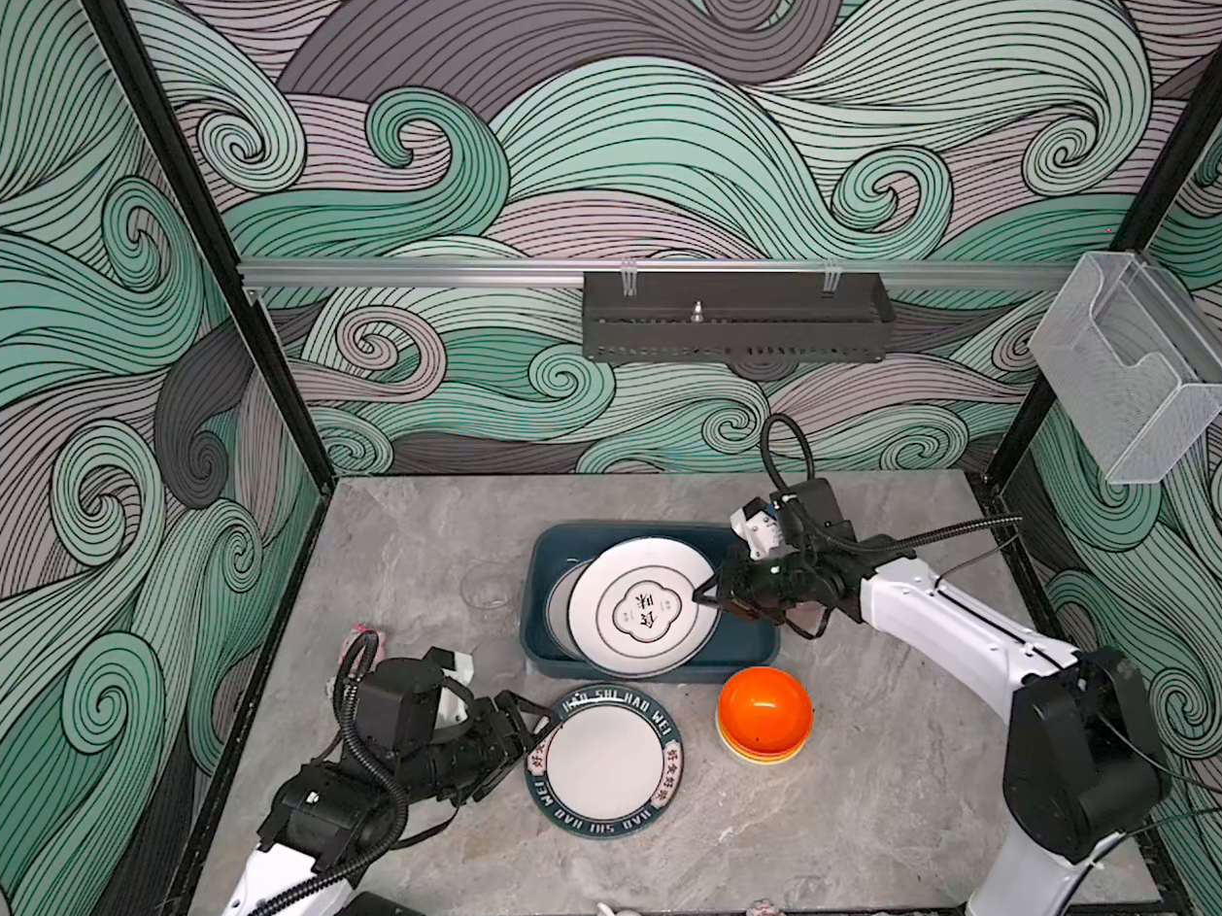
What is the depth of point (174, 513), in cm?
88.0
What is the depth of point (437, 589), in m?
1.10
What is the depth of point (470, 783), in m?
0.66
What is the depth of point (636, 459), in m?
1.28
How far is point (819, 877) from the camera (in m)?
0.82
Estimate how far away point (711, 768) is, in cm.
90.6
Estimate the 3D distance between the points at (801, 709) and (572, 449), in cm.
61.1
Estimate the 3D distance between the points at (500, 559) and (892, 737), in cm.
63.1
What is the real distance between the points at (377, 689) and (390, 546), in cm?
62.9
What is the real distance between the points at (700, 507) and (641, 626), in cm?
38.1
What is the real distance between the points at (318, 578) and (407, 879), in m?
0.50
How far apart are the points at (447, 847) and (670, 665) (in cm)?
34.5
